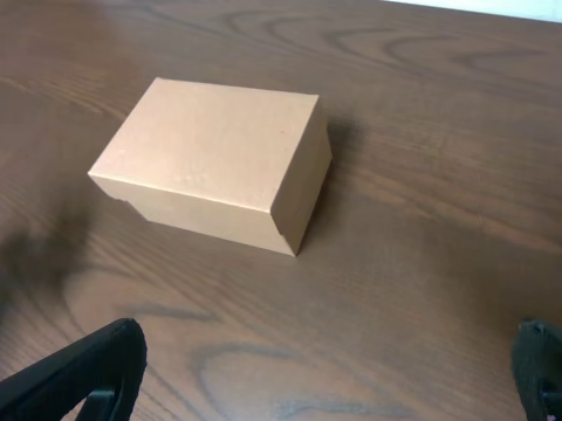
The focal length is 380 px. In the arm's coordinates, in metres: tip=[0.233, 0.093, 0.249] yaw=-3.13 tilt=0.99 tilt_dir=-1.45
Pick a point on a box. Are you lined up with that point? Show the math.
Box: at (214, 159)
Spot straight below the gripper: (376, 414)
Gap right in the picture ≈ -0.128 m
Gap up in the picture ≈ 0.196 m
Picture right, in the arm's axes = (cos(yaw), sin(yaw)) = (cos(-3.13), sin(-3.13)) = (-1.000, -0.012)
Picture up, in the arm's axes = (-sin(yaw), cos(yaw)) = (0.012, -1.000)
Move = gap right × picture right + gap up × picture up = -0.128 × (-1.000, -0.012) + 0.196 × (0.012, -1.000) = (0.130, -0.194) m
Target = tip + move = (0.233, 0.093) + (0.130, -0.194) = (0.363, -0.101) m
Length of the move = √(0.130² + (-0.194)²) = 0.234 m
Lined up (within 0.02 m)? 0.234 ≥ 0.02, so no
